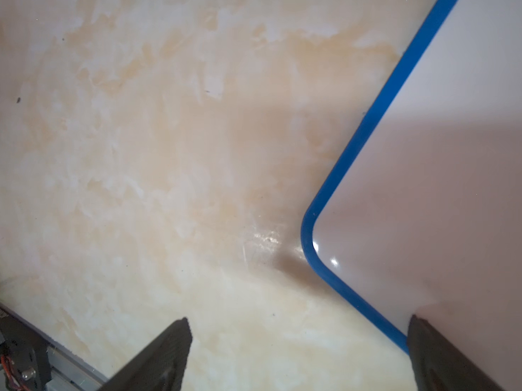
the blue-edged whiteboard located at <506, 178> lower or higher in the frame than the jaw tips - Higher.
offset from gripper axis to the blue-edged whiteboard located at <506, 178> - 0.07 m right / 0.06 m up.
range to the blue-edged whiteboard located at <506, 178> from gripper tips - 0.09 m.
